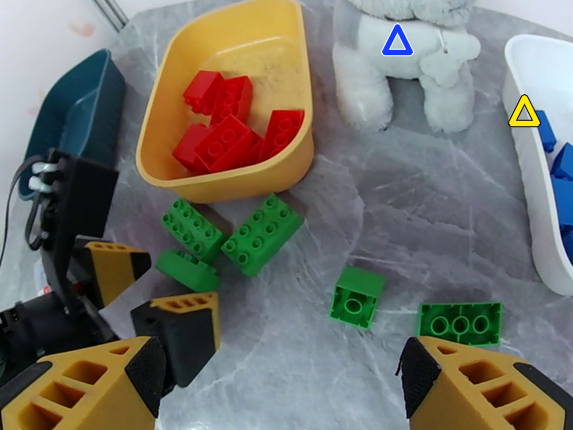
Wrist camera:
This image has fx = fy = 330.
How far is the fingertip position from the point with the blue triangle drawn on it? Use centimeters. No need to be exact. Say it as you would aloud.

Twenty-two centimetres

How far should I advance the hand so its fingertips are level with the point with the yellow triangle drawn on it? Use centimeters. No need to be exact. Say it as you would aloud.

Fourteen centimetres

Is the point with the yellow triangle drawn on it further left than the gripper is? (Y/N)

N

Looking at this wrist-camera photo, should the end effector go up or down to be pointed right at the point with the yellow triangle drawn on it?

Up

